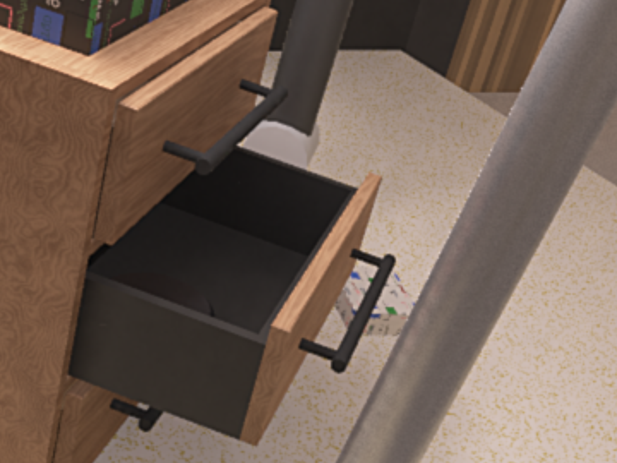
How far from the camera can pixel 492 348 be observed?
42.14 inches

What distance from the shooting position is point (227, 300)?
2.659 feet

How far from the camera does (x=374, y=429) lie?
1.794 feet

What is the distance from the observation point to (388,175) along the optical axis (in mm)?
1387

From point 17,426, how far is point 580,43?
45.2 cm

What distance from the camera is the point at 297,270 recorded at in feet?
2.877

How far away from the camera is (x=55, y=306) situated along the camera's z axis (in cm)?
65.3

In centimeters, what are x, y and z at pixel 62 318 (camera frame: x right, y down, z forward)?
(-15.1, 5.3, 65.5)

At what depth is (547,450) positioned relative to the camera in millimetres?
941

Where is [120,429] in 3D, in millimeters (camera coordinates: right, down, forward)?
(-146, 155, 833)

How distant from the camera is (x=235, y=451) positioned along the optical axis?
33.12 inches

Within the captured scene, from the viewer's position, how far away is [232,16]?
29.86 inches

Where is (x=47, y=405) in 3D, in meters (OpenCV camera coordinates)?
(-0.167, 0.112, 0.687)
